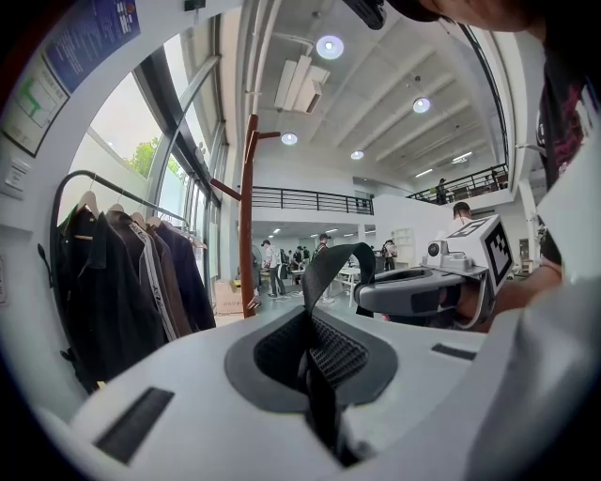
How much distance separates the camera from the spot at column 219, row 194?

Around 310.4 centimetres.

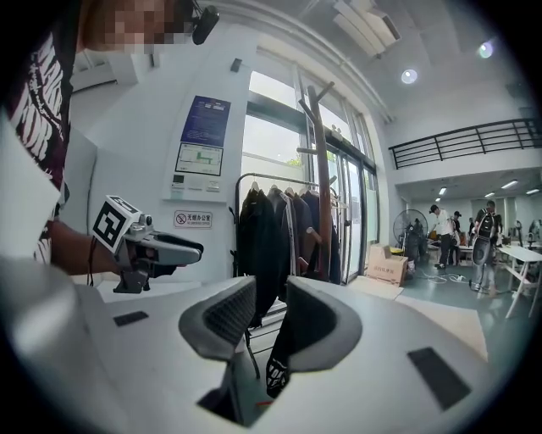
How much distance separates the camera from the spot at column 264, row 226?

Around 69.5 centimetres.

